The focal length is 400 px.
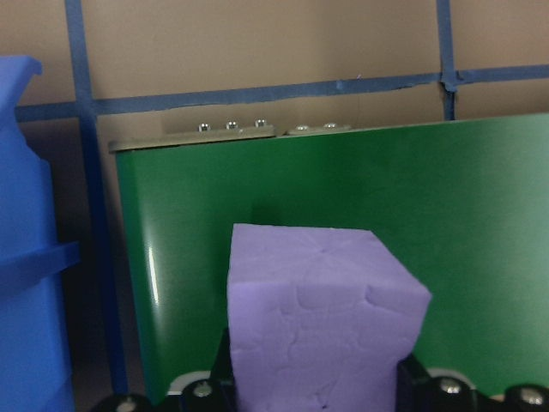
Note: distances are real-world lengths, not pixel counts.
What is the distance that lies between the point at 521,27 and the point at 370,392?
281mm

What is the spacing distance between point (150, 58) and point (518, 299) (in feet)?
0.860

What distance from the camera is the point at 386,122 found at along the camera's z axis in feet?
0.903

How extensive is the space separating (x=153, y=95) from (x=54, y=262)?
0.118m

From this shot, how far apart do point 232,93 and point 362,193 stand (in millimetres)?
116

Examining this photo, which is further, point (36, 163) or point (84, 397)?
point (84, 397)

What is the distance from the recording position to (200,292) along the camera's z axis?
19.7 centimetres

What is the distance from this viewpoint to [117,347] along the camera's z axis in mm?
264

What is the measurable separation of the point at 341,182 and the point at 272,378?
0.106 meters

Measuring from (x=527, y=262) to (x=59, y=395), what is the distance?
271 mm

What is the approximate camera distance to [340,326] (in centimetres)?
12.8

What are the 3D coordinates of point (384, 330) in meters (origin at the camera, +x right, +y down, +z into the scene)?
(0.035, 0.040, 0.129)

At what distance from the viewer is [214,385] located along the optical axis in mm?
118

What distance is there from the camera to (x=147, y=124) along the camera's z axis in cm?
25.8

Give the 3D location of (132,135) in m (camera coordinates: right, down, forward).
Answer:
(-0.094, -0.046, 0.258)

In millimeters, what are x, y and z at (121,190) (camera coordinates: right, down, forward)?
(-78, -8, 198)

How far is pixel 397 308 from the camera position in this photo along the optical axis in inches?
5.00

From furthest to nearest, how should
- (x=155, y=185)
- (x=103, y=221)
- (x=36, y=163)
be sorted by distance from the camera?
(x=103, y=221) → (x=36, y=163) → (x=155, y=185)

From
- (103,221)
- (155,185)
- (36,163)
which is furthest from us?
(103,221)

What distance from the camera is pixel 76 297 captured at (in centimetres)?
26.0

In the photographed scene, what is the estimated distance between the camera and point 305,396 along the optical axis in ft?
0.437

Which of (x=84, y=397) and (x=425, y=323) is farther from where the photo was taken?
(x=84, y=397)
